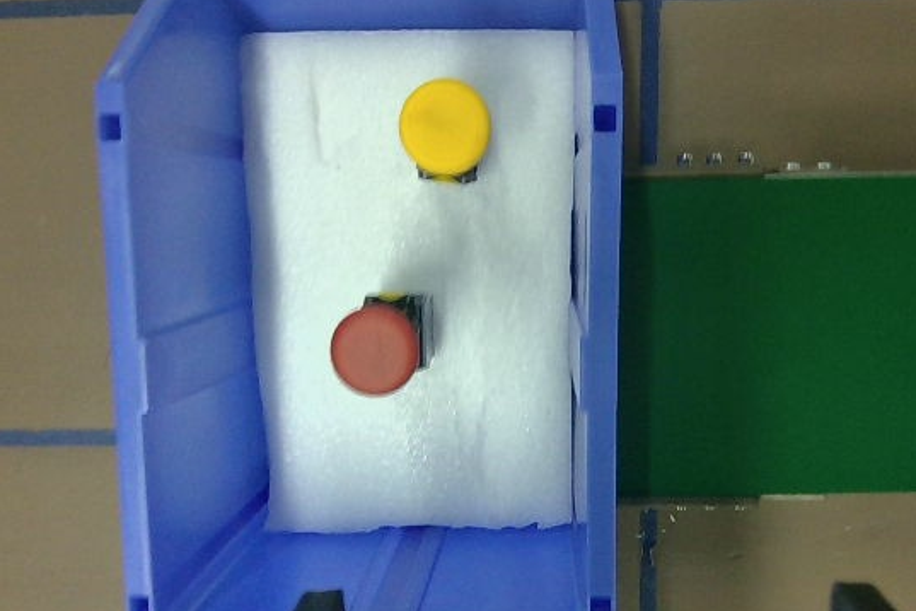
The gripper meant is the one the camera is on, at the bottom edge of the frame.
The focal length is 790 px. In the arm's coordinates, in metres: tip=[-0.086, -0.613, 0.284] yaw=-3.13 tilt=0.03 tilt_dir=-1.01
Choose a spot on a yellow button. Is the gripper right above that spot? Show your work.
Yellow button: pixel (444, 123)
Spot straight below the gripper: (555, 388)
Gap right in the picture ≈ -0.046 m
Gap up in the picture ≈ 0.126 m
Picture right, in the arm's axes = (cos(yaw), sin(yaw)) = (cos(-3.13), sin(-3.13)) = (-1.000, -0.012)
Picture up, in the arm's axes = (-sin(yaw), cos(yaw)) = (0.012, -1.000)
Move = gap right · picture right + gap up · picture up = -0.046 · (-1.000, -0.012) + 0.126 · (0.012, -1.000) = (0.048, -0.125) m
New position = tip + move = (-0.086, -0.613) + (0.048, -0.125) = (-0.038, -0.738) m
Length of the move = √(0.048² + (-0.125)²) = 0.134 m
Lined up (within 0.02 m)? 0.134 ≥ 0.02, so no
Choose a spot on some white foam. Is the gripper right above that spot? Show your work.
White foam: pixel (468, 448)
Spot straight below the gripper: (555, 388)
Gap right in the picture ≈ -0.046 m
Gap up in the picture ≈ -0.032 m
Picture right, in the arm's axes = (cos(yaw), sin(yaw)) = (cos(-3.13), sin(-3.13)) = (-1.000, -0.012)
Picture up, in the arm's axes = (-sin(yaw), cos(yaw)) = (0.012, -1.000)
Move = gap right · picture right + gap up · picture up = -0.046 · (-1.000, -0.012) + (-0.032) · (0.012, -1.000) = (0.046, 0.033) m
New position = tip + move = (-0.086, -0.613) + (0.046, 0.033) = (-0.040, -0.580) m
Length of the move = √(0.046² + 0.033²) = 0.057 m
Lined up (within 0.02 m)? 0.057 ≥ 0.02, so no
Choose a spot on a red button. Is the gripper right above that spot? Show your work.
Red button: pixel (372, 345)
Spot straight below the gripper: (555, 388)
Gap right in the picture ≈ -0.079 m
Gap up in the picture ≈ 0.033 m
Picture right, in the arm's axes = (cos(yaw), sin(yaw)) = (cos(-3.13), sin(-3.13)) = (-1.000, -0.012)
Picture up, in the arm's axes = (-sin(yaw), cos(yaw)) = (0.012, -1.000)
Move = gap right · picture right + gap up · picture up = -0.079 · (-1.000, -0.012) + 0.033 · (0.012, -1.000) = (0.079, -0.032) m
New position = tip + move = (-0.086, -0.613) + (0.079, -0.032) = (-0.007, -0.645) m
Length of the move = √(0.079² + (-0.032)²) = 0.085 m
Lined up (within 0.02 m)? 0.085 ≥ 0.02, so no
